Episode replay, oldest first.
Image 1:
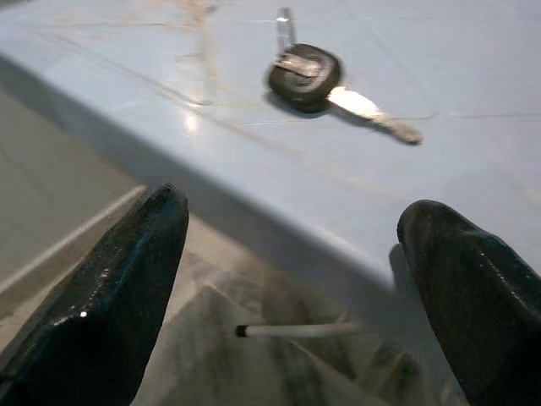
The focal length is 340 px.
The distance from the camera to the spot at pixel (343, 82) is 0.180 m.
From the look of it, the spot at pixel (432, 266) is 0.085 m from the camera.
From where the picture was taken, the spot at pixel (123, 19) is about 0.238 m away.
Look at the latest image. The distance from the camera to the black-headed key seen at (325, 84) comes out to 0.163 m.
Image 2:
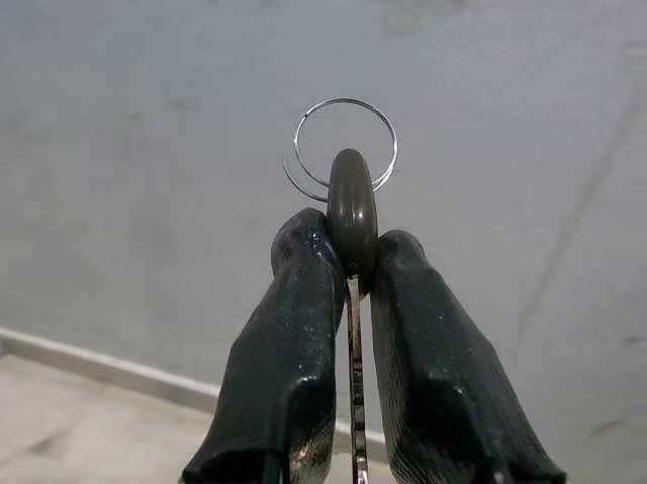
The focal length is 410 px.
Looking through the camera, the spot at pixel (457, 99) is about 0.429 m away.
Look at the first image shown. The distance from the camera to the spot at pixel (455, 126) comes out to 0.156 m.
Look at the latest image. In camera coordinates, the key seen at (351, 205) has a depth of 0.091 m.
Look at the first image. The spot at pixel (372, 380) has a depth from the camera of 0.794 m.
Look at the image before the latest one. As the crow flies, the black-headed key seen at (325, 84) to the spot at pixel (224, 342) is 0.789 m.
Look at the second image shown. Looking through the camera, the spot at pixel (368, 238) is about 0.088 m away.
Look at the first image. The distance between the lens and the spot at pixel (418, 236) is 0.091 m.
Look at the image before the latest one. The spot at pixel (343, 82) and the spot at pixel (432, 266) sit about 0.124 m from each other.
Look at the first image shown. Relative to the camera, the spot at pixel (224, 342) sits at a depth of 0.829 m.
